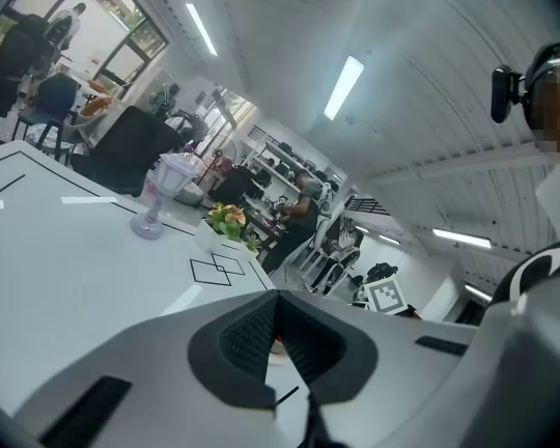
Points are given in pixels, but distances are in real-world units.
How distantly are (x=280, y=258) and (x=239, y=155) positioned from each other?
3254 mm

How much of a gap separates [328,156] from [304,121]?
1.04 m

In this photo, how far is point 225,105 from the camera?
3.77 metres

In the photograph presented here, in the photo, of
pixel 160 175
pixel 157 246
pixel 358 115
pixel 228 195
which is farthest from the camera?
pixel 228 195

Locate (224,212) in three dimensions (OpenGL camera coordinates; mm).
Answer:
(-140, 30, -380)

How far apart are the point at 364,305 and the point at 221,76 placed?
16.364 ft

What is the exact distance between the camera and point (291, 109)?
2.88 m

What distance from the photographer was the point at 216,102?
3.75 m

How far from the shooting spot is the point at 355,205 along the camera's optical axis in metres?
4.90

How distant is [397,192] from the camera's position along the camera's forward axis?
113.77 inches

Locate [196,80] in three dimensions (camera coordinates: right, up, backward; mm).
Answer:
(-2294, 3963, -3025)

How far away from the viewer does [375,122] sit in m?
1.86

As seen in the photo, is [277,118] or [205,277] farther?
[277,118]

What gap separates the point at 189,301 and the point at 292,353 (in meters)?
0.23

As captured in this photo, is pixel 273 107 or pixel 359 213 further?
pixel 359 213

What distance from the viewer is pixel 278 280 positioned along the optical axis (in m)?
2.48

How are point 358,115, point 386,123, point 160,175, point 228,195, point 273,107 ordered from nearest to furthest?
point 160,175 < point 386,123 < point 358,115 < point 228,195 < point 273,107

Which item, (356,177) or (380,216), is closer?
(356,177)

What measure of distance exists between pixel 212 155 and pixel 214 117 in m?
1.25

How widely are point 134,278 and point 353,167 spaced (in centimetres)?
404.1

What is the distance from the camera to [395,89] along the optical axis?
1.20 m

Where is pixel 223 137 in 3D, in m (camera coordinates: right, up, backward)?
(-1.597, 2.453, -3.914)

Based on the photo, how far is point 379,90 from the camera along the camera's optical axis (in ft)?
4.46
